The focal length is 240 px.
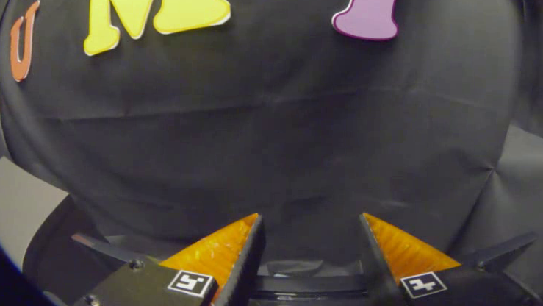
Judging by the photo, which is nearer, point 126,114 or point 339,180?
point 126,114

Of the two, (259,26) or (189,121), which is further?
(189,121)

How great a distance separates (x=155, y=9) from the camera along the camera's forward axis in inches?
12.81

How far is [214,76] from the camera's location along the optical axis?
1.395 ft

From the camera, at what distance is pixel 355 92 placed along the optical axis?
0.443 metres

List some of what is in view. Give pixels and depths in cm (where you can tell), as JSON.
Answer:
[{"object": "small square black-and-white marker", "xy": [189, 282], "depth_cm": 7.5}, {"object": "booth wall", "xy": [295, 123], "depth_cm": 49.0}, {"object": "pale grey panel", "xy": [12, 205]}]

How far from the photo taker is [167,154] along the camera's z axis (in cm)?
54.1

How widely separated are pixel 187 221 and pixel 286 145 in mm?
440

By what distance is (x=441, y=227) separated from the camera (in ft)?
1.594

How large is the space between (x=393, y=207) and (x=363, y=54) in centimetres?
46.8

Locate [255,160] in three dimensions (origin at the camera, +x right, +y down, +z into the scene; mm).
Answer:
(-38, 21, 547)

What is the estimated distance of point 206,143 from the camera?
52.1 cm

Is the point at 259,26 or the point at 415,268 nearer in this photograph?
the point at 415,268

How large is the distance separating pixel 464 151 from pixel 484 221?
22.4cm

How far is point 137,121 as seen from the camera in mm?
489

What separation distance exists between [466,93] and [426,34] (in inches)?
6.49

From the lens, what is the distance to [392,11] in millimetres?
327

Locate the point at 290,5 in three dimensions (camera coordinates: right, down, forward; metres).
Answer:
(0.021, -0.292, 0.336)
